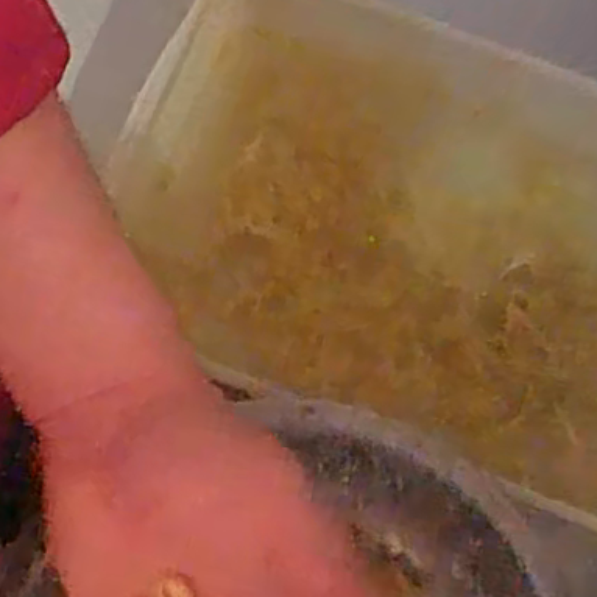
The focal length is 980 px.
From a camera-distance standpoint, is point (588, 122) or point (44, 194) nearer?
point (44, 194)

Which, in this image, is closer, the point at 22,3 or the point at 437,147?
the point at 22,3

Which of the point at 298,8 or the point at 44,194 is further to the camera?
the point at 298,8

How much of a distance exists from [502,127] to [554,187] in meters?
0.043

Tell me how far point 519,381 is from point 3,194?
1.060 ft

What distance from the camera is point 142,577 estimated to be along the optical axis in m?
0.336

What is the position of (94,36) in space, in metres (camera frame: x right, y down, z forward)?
(-0.119, -0.153, 0.569)

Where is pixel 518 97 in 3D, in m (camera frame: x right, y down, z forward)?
(0.117, -0.107, 0.529)

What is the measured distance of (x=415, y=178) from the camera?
54.9 cm

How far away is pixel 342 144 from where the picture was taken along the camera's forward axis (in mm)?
545

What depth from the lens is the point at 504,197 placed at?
1.788 ft

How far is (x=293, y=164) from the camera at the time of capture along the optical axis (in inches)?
21.53

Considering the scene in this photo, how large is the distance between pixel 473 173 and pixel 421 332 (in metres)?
0.092

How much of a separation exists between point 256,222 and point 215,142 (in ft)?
0.161

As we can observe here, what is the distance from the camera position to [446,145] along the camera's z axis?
54.4 centimetres

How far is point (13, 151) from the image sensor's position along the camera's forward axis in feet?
1.029

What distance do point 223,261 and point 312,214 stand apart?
56mm

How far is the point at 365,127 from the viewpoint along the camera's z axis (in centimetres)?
54.2

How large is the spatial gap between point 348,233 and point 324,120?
0.208 ft

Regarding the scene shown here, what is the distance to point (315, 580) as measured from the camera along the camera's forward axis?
12.74 inches

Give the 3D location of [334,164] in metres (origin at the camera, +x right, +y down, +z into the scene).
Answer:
(0.020, -0.074, 0.547)
